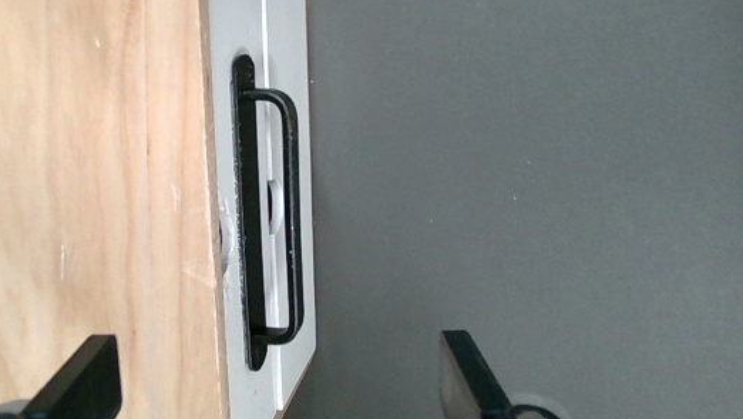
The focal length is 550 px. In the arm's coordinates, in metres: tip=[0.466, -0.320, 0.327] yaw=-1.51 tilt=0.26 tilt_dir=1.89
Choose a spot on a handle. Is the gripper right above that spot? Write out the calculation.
Handle: at (293, 225)
Where the gripper would land: (399, 172)
Error right in the image ≈ -0.061 m
Error up in the image ≈ -0.018 m
Image right, in the arm's axes = (cos(yaw), sin(yaw)) = (cos(-1.51), sin(-1.51)) = (0.061, -0.998)
Image up, in the arm's axes = (-sin(yaw), cos(yaw)) = (0.998, 0.061)
Move = error right × image right + error up × image up = -0.061 × (0.061, -0.998) + (-0.018) × (0.998, 0.061) = (-0.022, 0.060) m
Goal = tip + move = (0.466, -0.320) + (-0.022, 0.060) = (0.444, -0.260) m
Length of the move = √((-0.022)² + 0.060²) = 0.064 m
Lined up (within 0.02 m)? 0.064 ≥ 0.02, so no
